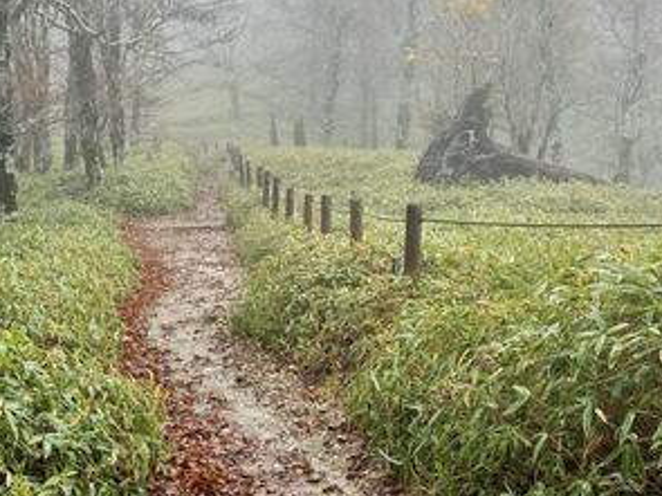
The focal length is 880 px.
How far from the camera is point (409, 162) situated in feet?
98.5

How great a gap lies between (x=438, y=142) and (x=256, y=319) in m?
16.1

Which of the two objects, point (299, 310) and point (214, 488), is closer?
point (214, 488)

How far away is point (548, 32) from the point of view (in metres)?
32.5

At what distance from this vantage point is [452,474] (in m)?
5.94

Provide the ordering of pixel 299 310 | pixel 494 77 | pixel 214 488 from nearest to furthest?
pixel 214 488 < pixel 299 310 < pixel 494 77

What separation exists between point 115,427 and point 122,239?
1069 centimetres

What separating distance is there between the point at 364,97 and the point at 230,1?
21.0 metres

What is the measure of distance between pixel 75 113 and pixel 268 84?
38342 mm

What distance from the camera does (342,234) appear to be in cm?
1327

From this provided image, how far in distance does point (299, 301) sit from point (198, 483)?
161 inches

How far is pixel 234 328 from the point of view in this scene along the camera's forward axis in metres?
11.2

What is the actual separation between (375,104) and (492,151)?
22271mm

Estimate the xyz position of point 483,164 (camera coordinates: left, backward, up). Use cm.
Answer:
(-427, -2545, 231)

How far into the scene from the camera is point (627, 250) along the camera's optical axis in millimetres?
6620

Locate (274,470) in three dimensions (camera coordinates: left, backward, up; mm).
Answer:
(461, -6995, -1797)

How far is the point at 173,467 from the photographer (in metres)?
6.67

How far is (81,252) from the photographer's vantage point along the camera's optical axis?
42.2 ft

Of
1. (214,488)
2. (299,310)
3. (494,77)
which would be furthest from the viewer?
(494,77)

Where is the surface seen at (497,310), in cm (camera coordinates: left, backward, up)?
(-128, -692, -50)

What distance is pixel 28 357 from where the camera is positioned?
20.9 ft

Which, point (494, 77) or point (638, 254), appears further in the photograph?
point (494, 77)

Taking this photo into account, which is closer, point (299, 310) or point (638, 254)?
point (638, 254)
